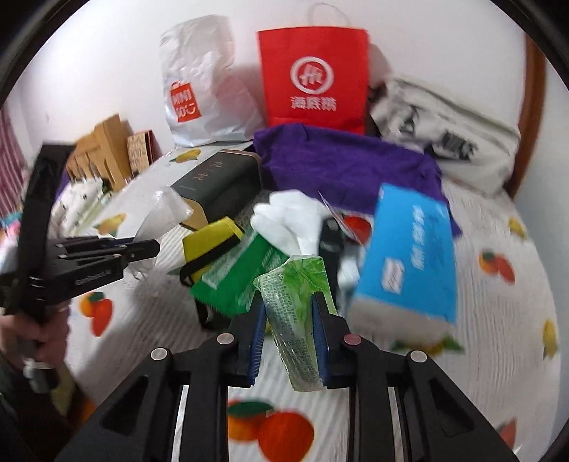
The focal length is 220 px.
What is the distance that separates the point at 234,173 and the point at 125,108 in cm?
88.8

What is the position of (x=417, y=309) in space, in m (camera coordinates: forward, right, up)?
(0.132, 0.092, -0.049)

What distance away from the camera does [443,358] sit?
0.146 m

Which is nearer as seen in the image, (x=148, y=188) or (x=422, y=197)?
(x=422, y=197)

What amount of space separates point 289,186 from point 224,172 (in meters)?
0.098

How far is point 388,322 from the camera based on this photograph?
15.3 cm

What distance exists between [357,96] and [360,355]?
1.534 ft

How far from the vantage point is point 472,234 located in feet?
0.819

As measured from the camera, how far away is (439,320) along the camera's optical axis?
12.5 cm

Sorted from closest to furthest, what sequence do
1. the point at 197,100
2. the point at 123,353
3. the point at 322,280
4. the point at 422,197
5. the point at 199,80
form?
the point at 322,280 → the point at 123,353 → the point at 422,197 → the point at 199,80 → the point at 197,100

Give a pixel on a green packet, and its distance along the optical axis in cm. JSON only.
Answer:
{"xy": [242, 277], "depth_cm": 16.8}

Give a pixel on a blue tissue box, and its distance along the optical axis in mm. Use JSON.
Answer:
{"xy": [409, 256], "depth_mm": 160}

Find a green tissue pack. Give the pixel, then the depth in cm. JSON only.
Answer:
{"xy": [295, 302], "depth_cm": 11.0}

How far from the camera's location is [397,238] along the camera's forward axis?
0.175 metres

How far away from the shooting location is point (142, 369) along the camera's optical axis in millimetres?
51

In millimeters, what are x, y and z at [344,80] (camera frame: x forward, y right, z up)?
(346, 112, 327)

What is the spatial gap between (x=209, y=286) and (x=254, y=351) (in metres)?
0.094

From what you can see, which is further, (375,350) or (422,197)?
(422,197)

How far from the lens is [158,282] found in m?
0.222

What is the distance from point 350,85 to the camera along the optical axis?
351 millimetres
